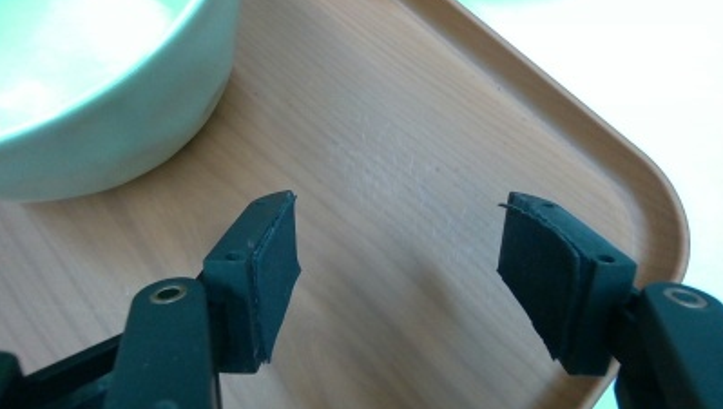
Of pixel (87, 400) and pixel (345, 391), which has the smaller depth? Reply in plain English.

Between pixel (87, 400) and pixel (345, 391), the one more in the foreground is pixel (87, 400).

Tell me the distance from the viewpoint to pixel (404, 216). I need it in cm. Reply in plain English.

Measured from the camera, pixel (404, 216) is 13.4cm away.

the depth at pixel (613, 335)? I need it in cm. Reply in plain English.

The camera is separated from pixel (613, 335) by 7.3cm.

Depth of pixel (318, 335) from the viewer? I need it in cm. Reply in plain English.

The camera is separated from pixel (318, 335) by 12.2cm.

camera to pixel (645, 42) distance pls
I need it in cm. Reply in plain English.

Along the camera's viewing axis, pixel (645, 42) is 16.3cm out.

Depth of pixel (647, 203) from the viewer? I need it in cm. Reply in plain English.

The estimated depth of pixel (647, 203) from the camera is 13.4cm.

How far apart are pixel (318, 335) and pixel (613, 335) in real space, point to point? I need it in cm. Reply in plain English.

The distance from pixel (318, 335) to pixel (613, 335) is 8.0cm.

